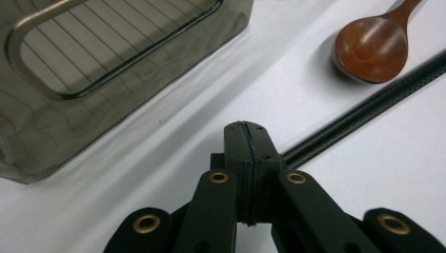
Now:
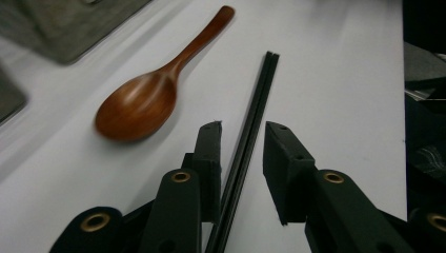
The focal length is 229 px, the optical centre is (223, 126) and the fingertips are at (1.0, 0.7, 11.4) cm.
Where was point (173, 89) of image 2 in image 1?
[404, 43]
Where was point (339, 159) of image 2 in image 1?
out of view
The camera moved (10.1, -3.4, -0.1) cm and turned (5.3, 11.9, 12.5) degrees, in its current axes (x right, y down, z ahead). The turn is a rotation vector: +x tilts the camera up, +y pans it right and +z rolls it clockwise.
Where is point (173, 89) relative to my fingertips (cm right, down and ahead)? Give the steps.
In image 1: (404, 43)
Lens distortion: small
Without the rotation = (404, 43) rotated by (-5.3, -11.9, -12.5) degrees = (317, 47)
Parallax in x = 317 - 173 = 144 px
Pixels from centre = 317 - 223 = 94 px
Depth = (focal length * move right - pixels from centre * move ahead) / parallax = (229 * 10.1 - 94 * (-0.1)) / 144 = (2312.9 - (-9.4)) / 144 = 2322.3 / 144 = 16.1 cm
Right of the camera = (x - centre x) * depth / focal length = (173 - 223) * 16.1 / 229 = -3.5 cm
Down from the camera = (y - centre y) * depth / focal length = (89 - 126) * 16.1 / 229 = -2.6 cm
From the fingertips = (right, down, depth) - fingertips = (-3.5, -2.6, 16.1) - (1.0, 0.7, 11.4) = (-4.5, -3.3, 4.7) cm
Would the fingertips close on that exact spot? no
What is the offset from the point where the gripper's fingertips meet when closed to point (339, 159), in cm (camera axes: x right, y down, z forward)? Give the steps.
In image 1: out of view, so can't triangulate
Depth by eye ≈ 17.0 cm
Right of the camera = (x - centre x) * depth / focal length = (339 - 223) * 17.0 / 229 = 8.6 cm
Down from the camera = (y - centre y) * depth / focal length = (159 - 126) * 17.0 / 229 = 2.4 cm
From the fingertips = (right, down, depth) - fingertips = (8.6, 2.4, 17.0) - (1.0, 0.7, 11.4) = (7.6, 1.7, 5.6) cm
Would the fingertips close on that exact spot? no
